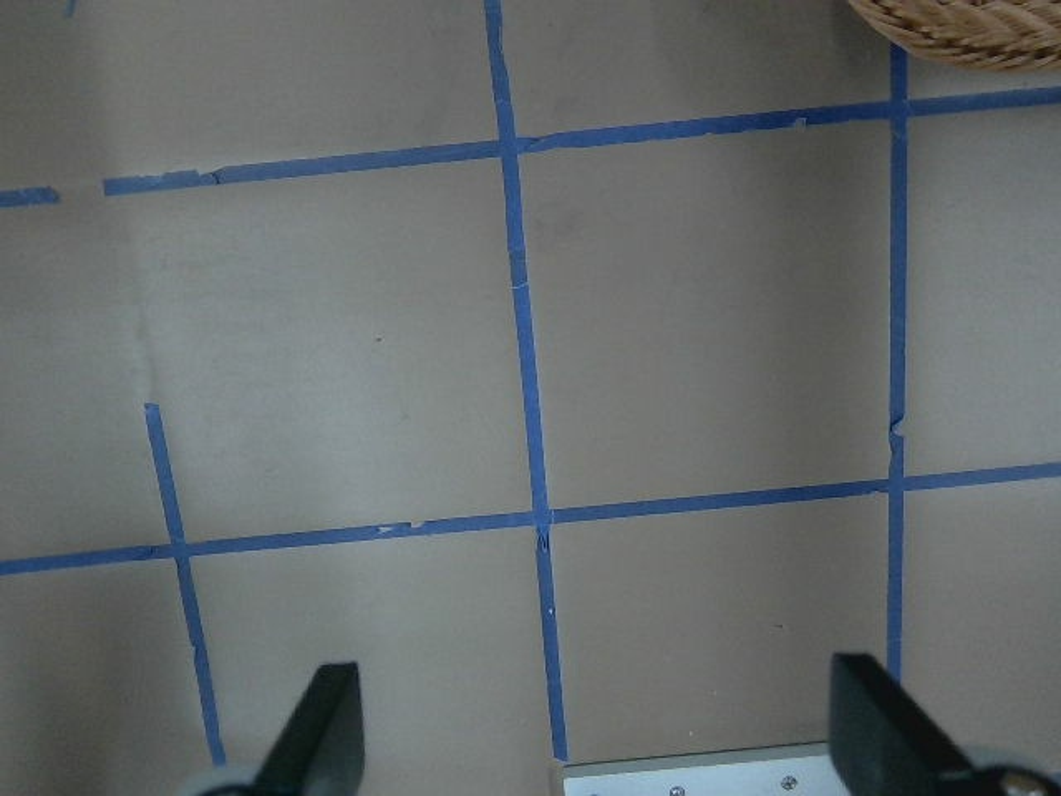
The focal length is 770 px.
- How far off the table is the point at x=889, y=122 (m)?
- 0.000 m
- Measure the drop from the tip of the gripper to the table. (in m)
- 0.346 m
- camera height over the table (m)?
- 0.490 m
